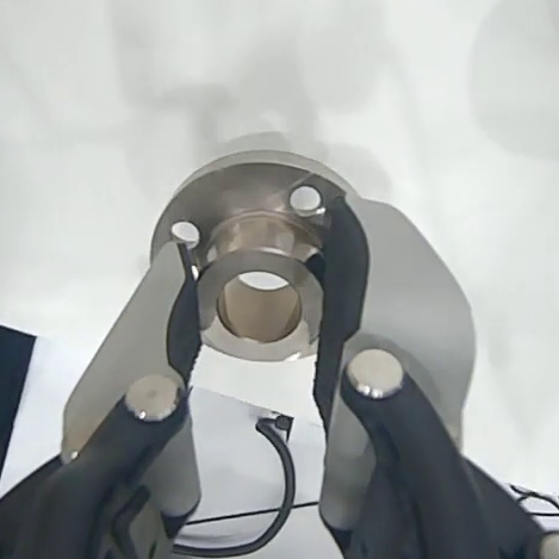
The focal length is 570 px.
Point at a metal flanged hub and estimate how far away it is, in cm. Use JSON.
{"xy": [252, 218], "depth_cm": 12.7}
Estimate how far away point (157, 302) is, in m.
0.109
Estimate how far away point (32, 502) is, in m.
0.078
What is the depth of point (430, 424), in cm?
8.3
